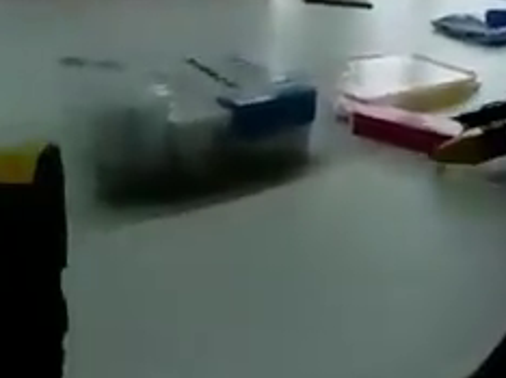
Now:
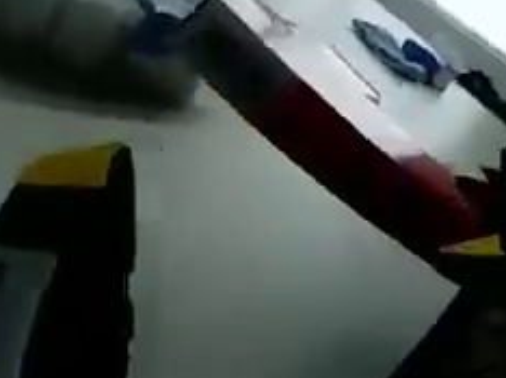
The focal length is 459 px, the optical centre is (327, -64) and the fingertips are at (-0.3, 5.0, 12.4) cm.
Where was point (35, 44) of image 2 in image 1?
[165, 173]
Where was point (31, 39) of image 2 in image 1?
[160, 172]
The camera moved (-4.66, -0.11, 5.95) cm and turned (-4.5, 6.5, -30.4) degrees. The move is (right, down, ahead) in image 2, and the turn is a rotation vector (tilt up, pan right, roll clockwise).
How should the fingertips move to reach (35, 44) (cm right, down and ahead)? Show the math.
In image 1: (165, 173)
Lens distortion: too large to triangulate
Depth by eye ≈ 20.5 cm
Right of the camera ≈ -15.6 cm
Down from the camera ≈ 5.8 cm
From the fingertips = (right, down, depth) - fingertips = (-15.6, 5.8, 20.5) - (-0.3, 5.0, 12.4) = (-15.3, 0.8, 8.1) cm
Between the fingers? no
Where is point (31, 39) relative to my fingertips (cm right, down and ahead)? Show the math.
In image 1: (160, 172)
Lens distortion: too large to triangulate
Depth by eye ≈ 20.2 cm
Right of the camera ≈ -15.7 cm
Down from the camera ≈ 5.5 cm
From the fingertips = (right, down, depth) - fingertips = (-15.7, 5.5, 20.2) - (-0.3, 5.0, 12.4) = (-15.4, 0.5, 7.8) cm
Between the fingers? no
